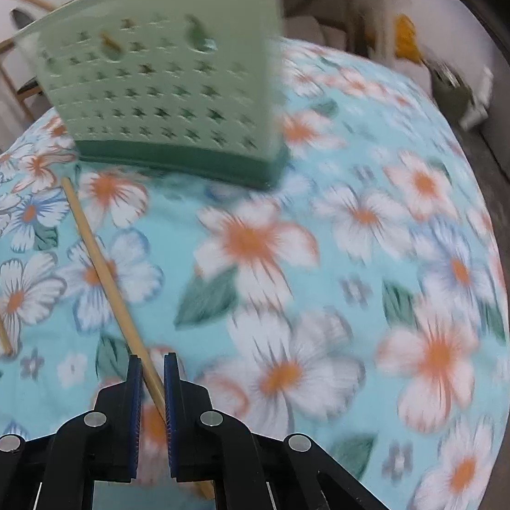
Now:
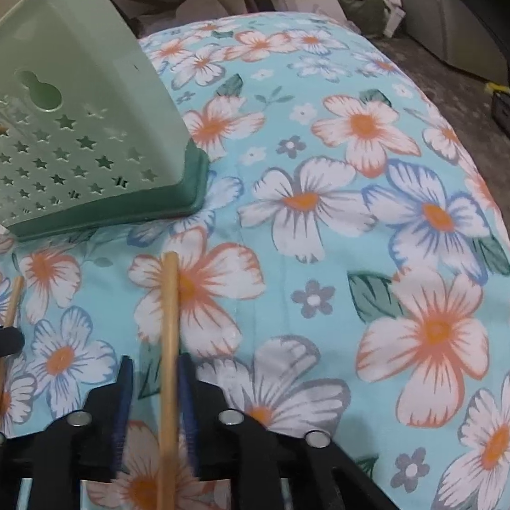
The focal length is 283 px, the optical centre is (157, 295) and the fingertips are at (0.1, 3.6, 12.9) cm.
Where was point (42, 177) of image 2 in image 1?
[147, 105]
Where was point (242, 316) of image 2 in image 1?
[295, 283]
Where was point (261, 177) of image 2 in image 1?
[332, 185]
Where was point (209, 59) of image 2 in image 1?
[312, 78]
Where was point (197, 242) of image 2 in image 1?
[270, 213]
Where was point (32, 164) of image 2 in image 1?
[146, 89]
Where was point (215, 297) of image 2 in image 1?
[276, 259]
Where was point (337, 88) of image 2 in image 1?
[412, 148]
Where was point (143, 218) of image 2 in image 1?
[221, 178]
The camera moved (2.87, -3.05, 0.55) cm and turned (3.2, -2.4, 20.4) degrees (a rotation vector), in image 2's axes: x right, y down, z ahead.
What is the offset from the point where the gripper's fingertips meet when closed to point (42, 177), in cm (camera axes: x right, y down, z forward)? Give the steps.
Same point in image 1: (147, 105)
Lens distortion: large, but it mostly cancels out here
Without the rotation = (147, 105) rotated by (-3.2, 2.4, -20.4) degrees = (98, 140)
Parallax in x = 98 - 42 = 56 px
Pixels from centre = 98 - 157 = -59 px
Depth = (focal length · move right - pixels from centre · move ahead) / parallax = (283 · 2.87 - (-59) · 0.55) / 56 = (812.21 - (-32.45)) / 56 = 844.66 / 56 = 15.1 cm
Right of the camera ≈ -7.0 cm
Down from the camera ≈ -7.2 cm
From the fingertips = (right, down, depth) - fingertips = (-7.0, -7.2, 15.1) - (0.1, 3.6, 12.9) = (-7.1, -10.8, 2.2) cm
Would closing now pinch that exact spot? no
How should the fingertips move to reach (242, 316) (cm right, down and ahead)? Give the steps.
Same point in image 1: (295, 283)
Lens distortion: too large to triangulate
Depth ≈ 11.2 cm
Right of the camera ≈ 3.5 cm
Down from the camera ≈ 0.9 cm
From the fingertips = (right, down, depth) - fingertips = (3.5, 0.9, 11.2) - (0.1, 3.6, 12.9) = (3.4, -2.7, -1.7) cm
Would closing now pinch that exact spot? no
